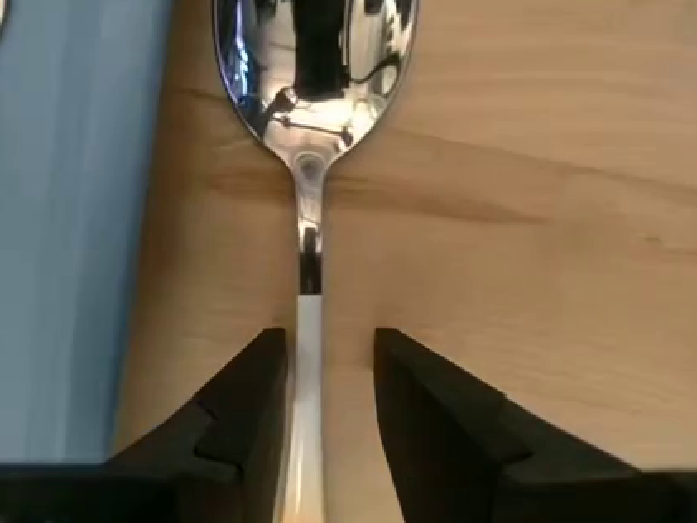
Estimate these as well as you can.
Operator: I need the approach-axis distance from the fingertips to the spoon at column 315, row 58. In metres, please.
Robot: 0.008 m.
